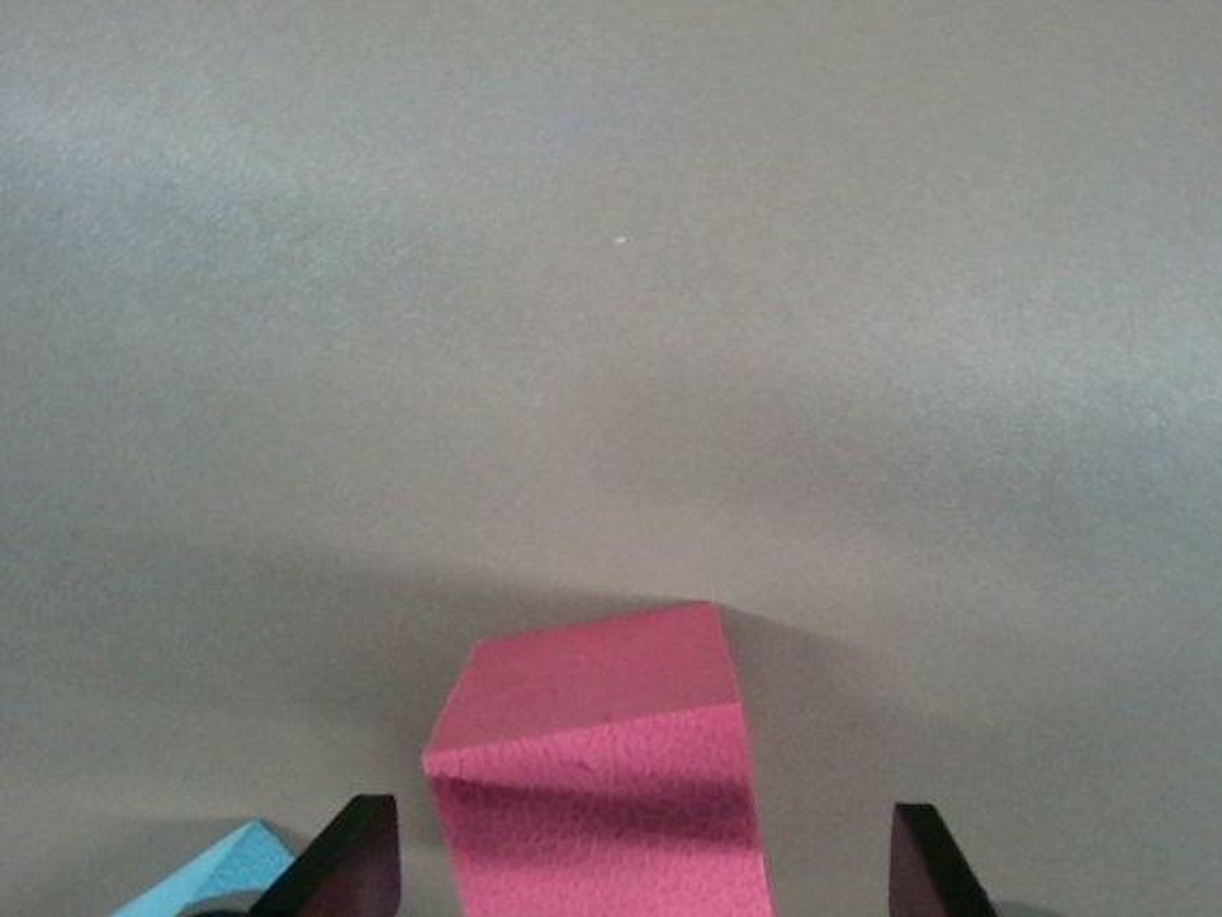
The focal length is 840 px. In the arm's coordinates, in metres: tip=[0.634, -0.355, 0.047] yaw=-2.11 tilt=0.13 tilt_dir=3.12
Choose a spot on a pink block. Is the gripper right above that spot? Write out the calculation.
Pink block: pixel (606, 844)
Where the gripper would land: (646, 845)
Gap right in the picture ≈ -0.008 m
Gap up in the picture ≈ 0.005 m
Picture right, in the arm's axes = (cos(yaw), sin(yaw)) = (cos(-2.11), sin(-2.11)) = (-0.513, -0.858)
Picture up, in the arm's axes = (-sin(yaw), cos(yaw)) = (0.858, -0.513)
Move = gap right × picture right + gap up × picture up = -0.008 × (-0.513, -0.858) + 0.005 × (0.858, -0.513) = (0.008, 0.004) m
New position = tip + move = (0.634, -0.355) + (0.008, 0.004) = (0.642, -0.351) m
Distance to move = √(0.008² + 0.004²) = 0.009 m
Lined up (within 0.02 m)? 0.009 < 0.02, so yes
